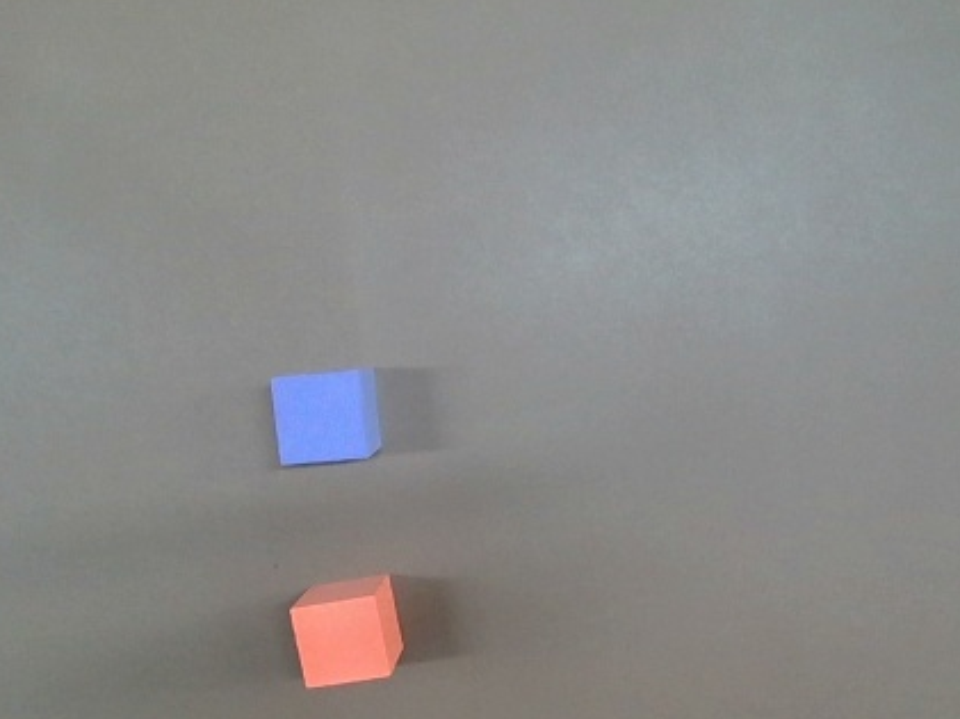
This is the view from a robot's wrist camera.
Rotate the picture 90 degrees clockwise: which edge, top or bottom, is the blue block at (327, 416) now closer to? Return JSON. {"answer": "top"}
Which way should the blue block at (327, 416) slide to get closer to the centre of the photo, right or left? Return JSON. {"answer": "right"}
